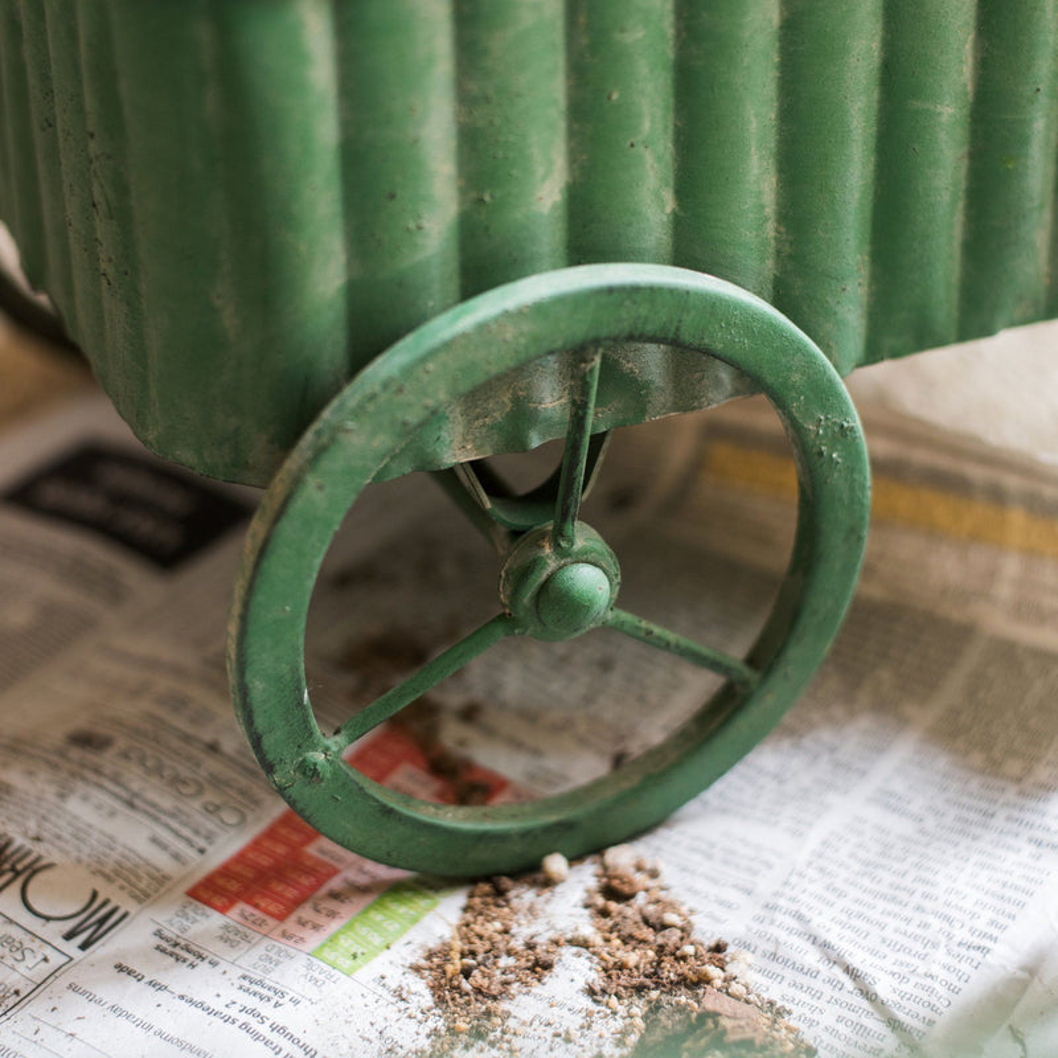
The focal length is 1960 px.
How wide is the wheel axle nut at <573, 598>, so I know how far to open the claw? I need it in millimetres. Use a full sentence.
From the image, the width of the wheel axle nut at <573, 598> is estimated at 14 mm.

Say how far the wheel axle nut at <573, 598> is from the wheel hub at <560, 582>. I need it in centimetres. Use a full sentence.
The distance from the wheel axle nut at <573, 598> to the wheel hub at <560, 582> is 0.4 cm.

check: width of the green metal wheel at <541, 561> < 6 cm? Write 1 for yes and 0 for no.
0

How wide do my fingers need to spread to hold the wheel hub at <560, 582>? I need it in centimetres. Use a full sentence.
The real-world width of the wheel hub at <560, 582> is close to 2.1 cm.

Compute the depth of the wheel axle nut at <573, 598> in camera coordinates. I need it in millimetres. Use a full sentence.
The wheel axle nut at <573, 598> sits 343 mm from the camera.

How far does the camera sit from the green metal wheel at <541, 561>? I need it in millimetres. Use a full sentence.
The distance between the lens and the green metal wheel at <541, 561> is 343 mm.

